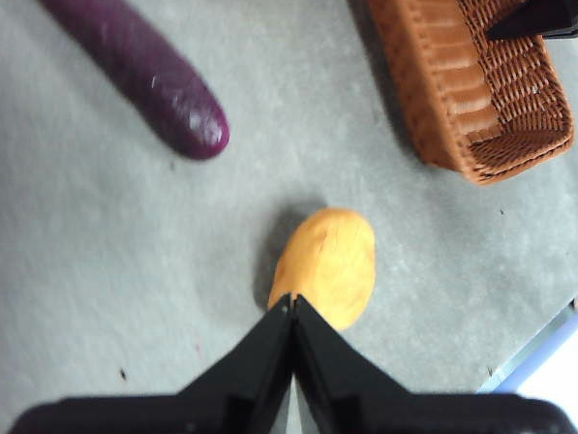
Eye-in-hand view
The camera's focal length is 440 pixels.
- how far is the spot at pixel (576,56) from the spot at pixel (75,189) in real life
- My estimate is 27.4 in.
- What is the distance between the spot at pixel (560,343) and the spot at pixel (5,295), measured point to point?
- About 20.2 in apart.
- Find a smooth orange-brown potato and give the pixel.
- (324,263)
